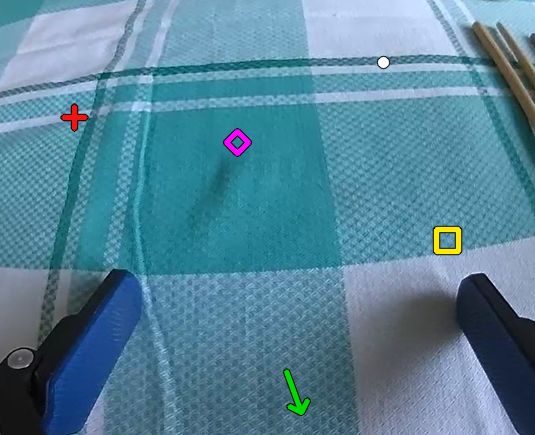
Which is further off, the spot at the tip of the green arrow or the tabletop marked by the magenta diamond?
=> The tabletop marked by the magenta diamond
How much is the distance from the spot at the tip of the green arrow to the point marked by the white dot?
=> 15.0cm
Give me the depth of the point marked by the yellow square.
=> 12.2cm
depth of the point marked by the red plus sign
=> 15.8cm
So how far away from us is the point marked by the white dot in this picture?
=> 16.6cm
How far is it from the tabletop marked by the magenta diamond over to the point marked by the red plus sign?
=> 7.9cm
